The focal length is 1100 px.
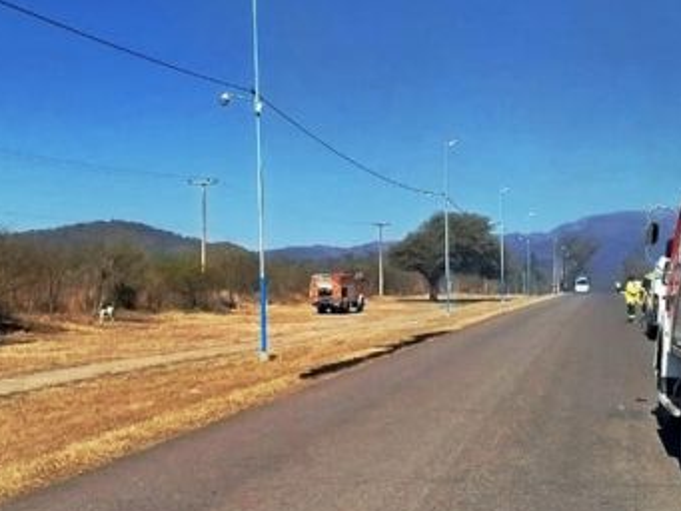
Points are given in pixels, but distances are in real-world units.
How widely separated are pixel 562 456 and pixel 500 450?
2.12 feet

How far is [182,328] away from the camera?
158 feet

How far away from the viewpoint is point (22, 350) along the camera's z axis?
32226 mm

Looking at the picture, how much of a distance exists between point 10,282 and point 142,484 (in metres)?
36.9

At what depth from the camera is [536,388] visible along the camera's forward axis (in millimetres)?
16999

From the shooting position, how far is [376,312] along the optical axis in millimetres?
72886

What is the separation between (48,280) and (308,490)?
42985 millimetres

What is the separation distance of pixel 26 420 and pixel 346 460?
20.4ft

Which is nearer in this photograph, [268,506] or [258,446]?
[268,506]

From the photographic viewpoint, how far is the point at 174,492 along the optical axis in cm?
891

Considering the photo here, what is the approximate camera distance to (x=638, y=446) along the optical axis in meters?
11.2

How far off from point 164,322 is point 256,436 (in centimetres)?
4235

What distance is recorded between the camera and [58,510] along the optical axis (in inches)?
328

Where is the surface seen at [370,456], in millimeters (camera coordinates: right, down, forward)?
(286, 1918, 10504)

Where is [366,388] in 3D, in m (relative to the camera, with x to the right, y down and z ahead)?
(0.42, 2.15, 17.82)

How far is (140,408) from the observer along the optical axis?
1574cm

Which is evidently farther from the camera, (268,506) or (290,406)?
(290,406)

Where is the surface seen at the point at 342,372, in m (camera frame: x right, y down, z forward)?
(0.04, 2.33, 21.95)

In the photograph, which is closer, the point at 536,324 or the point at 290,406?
the point at 290,406

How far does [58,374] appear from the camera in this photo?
910 inches

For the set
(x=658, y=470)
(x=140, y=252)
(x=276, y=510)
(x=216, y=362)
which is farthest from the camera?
(x=140, y=252)

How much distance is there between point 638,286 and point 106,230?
3180 centimetres

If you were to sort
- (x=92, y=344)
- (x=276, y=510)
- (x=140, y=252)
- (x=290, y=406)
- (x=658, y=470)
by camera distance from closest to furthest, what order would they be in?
(x=276, y=510) < (x=658, y=470) < (x=290, y=406) < (x=92, y=344) < (x=140, y=252)
